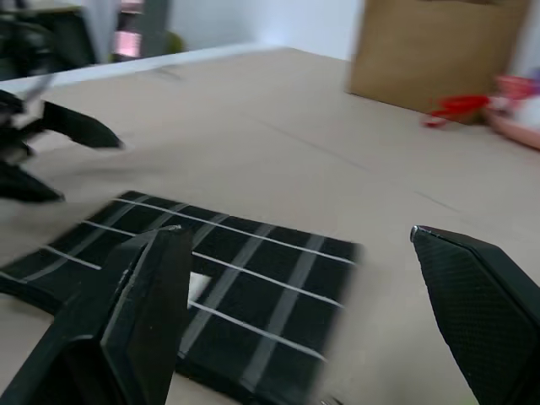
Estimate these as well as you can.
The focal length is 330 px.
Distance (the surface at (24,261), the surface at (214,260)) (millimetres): 129
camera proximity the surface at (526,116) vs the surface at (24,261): surface at (24,261)
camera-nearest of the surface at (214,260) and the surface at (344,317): surface at (344,317)
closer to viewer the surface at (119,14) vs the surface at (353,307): surface at (353,307)
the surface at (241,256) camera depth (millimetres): 227
